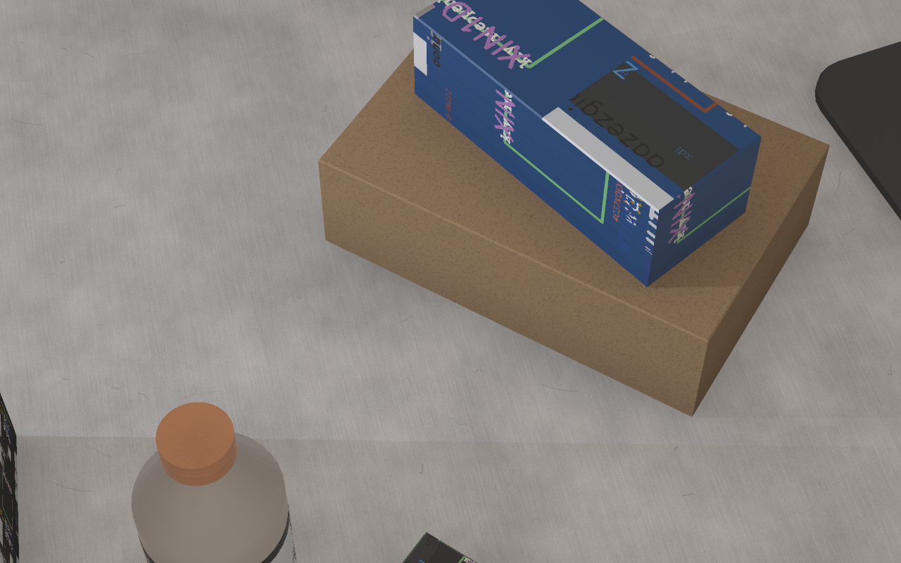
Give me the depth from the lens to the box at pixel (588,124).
The box at pixel (588,124) has a depth from the camera of 792mm.

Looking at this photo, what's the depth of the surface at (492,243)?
From the viewpoint of this photo, the surface at (492,243) is 824mm away.

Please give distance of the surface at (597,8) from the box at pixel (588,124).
The straight-line distance between the surface at (597,8) and the box at pixel (588,124) is 238mm.

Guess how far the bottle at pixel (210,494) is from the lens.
The z-distance from the camera to the bottle at pixel (210,494) is 663mm.

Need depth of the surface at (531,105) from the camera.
Relative to the camera, the surface at (531,105) sits at a depth of 799mm.

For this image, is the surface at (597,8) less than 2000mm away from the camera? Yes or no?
yes

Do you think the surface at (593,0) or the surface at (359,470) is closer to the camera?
Checking the surface at (593,0) against the surface at (359,470), the one with less depth is the surface at (359,470).

